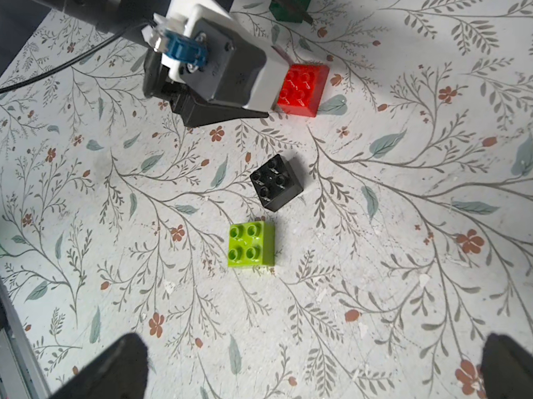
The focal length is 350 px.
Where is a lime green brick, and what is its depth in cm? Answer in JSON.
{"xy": [252, 235], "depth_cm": 27.0}
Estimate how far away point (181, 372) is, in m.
0.280
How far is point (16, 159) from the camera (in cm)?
46.4
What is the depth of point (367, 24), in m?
0.326
